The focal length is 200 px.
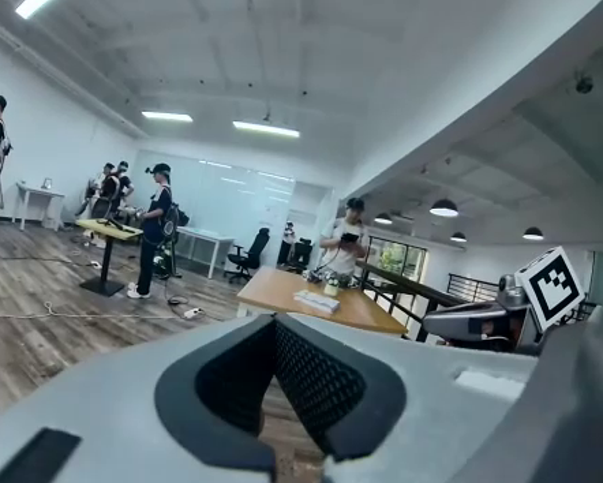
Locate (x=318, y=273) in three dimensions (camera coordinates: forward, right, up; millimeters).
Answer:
(1874, 154, -289)

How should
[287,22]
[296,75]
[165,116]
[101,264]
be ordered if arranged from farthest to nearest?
[165,116], [296,75], [101,264], [287,22]

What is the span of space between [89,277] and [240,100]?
3953 millimetres

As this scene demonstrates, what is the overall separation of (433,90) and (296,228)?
15.331ft

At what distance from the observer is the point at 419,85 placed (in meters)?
1.596

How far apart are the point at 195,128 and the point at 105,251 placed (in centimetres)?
389.6

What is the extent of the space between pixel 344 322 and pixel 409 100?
223.8 centimetres

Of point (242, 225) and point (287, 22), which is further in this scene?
point (242, 225)

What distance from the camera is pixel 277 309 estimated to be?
1.126 metres

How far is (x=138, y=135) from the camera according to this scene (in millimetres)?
4085

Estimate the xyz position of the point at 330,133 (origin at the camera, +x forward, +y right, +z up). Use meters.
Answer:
(4.301, 0.721, 2.451)

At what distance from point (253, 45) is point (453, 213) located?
4.393 metres

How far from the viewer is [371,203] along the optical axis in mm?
6216

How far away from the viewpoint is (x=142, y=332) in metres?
1.450

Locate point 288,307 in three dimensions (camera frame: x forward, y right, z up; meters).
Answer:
(1.157, -0.068, -0.375)

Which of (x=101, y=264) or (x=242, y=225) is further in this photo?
(x=242, y=225)

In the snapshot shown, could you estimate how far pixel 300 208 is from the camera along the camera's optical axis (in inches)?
208.31

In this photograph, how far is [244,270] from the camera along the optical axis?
4196 mm

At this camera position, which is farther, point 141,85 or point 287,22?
point 141,85

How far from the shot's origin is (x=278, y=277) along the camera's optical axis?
1.788m

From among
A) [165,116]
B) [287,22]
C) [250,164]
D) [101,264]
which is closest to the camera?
[287,22]

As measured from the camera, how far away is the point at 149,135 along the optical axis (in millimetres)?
4121

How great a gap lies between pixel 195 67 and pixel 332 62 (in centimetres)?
252.8
